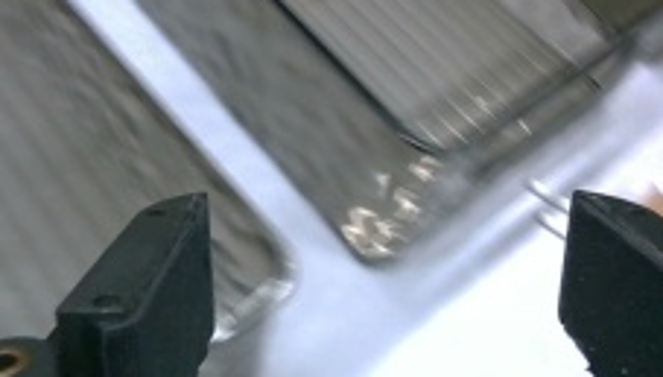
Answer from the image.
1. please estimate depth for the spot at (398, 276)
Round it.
23 centimeters
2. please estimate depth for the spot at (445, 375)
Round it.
21 centimeters
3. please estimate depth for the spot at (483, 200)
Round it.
25 centimeters
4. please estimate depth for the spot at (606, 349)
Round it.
9 centimeters
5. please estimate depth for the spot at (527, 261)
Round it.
24 centimeters
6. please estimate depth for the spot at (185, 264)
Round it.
8 centimeters
